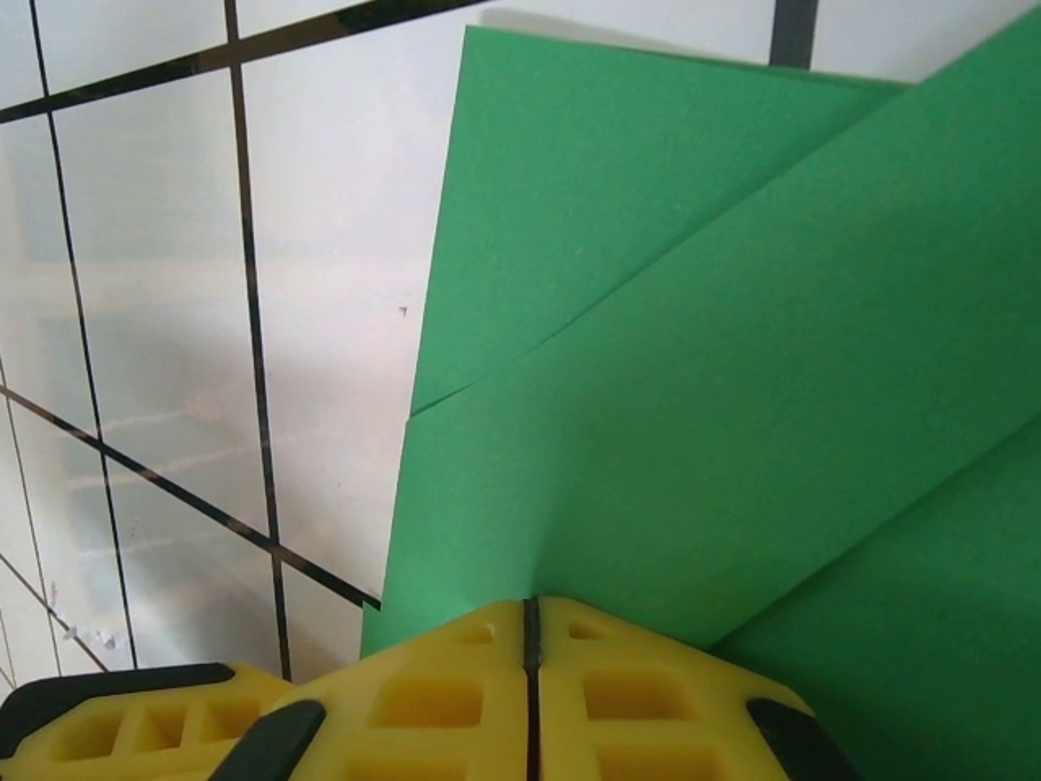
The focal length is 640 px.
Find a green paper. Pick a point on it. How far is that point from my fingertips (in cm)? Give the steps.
Where the fingertips would meet: at (534, 634), depth ≈ 9.3 cm
Green paper: at (833, 349), depth ≈ 6.1 cm
Ahead = object depth - fingertip depth = 6.1 - 9.3 = -3.2 cm
Right of the fingertips ≈ 2.8 cm
Down from the fingertips ≈ -3.9 cm
Straight-line distance = sqrt(ahead^2 + right^2 + down^2) = sqrt((-3.2)^2 + 2.8^2 + (-3.9)^2) = 5.8 cm
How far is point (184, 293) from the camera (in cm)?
14.6
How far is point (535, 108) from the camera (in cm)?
7.8
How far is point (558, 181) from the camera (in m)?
0.078
